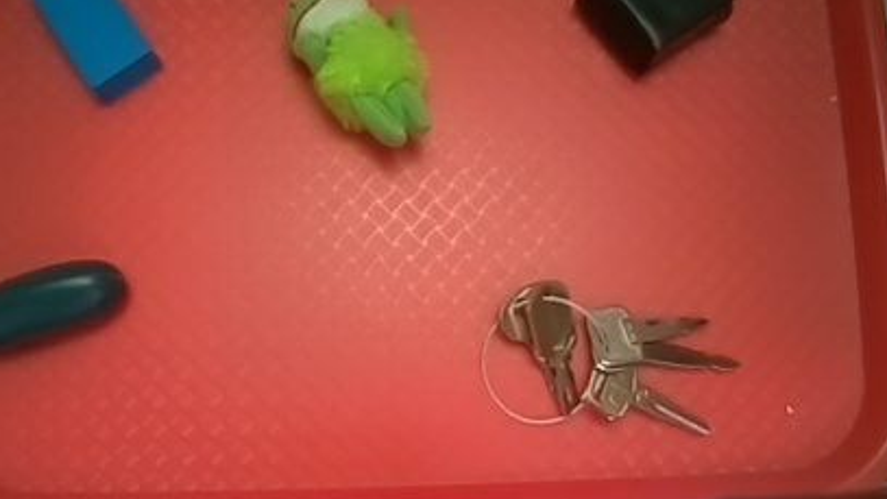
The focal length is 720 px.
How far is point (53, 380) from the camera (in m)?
0.284
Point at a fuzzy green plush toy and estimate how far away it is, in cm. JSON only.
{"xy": [360, 62], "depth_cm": 26.1}
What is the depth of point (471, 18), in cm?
29.9
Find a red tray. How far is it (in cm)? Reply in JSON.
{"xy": [386, 487], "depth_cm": 28.7}
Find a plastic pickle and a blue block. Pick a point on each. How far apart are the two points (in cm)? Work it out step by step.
Plastic pickle: pixel (38, 306), depth ≈ 26.7 cm
Blue block: pixel (92, 20), depth ≈ 28.0 cm
Gap in the image plane ≈ 11.6 cm
Depth gap = 28.0 − 26.7 = 1.3 cm
Total distance = √(gap in the image plane² + depth gap²) = √(11.6² + 1.3²) = 11.7 cm
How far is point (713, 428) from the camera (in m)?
0.292
